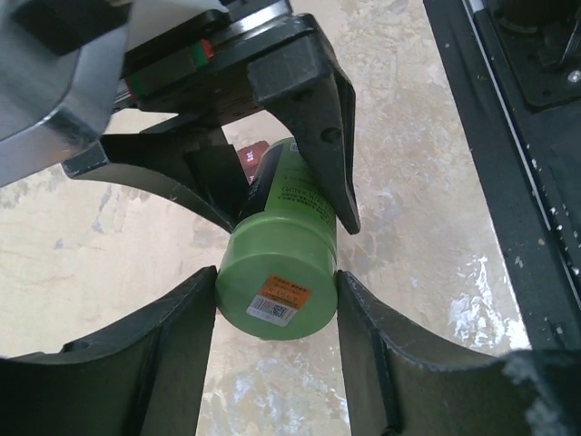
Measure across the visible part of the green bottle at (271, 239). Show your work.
Actual span ≈ 4.5 cm
Endpoints: (230, 239), (336, 239)
Span in pixels = 336 − 230 = 106 px
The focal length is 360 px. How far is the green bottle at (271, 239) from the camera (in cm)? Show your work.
Distance = focal length × actual span / span in pixels = 360 × 4.5 / 106 = 15.3 cm
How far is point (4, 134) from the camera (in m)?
0.061
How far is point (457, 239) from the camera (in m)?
0.294
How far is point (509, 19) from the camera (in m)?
0.323
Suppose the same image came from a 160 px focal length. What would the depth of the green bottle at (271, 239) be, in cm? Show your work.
Distance = focal length × actual span / span in pixels = 160 × 4.5 / 106 = 6.8 cm
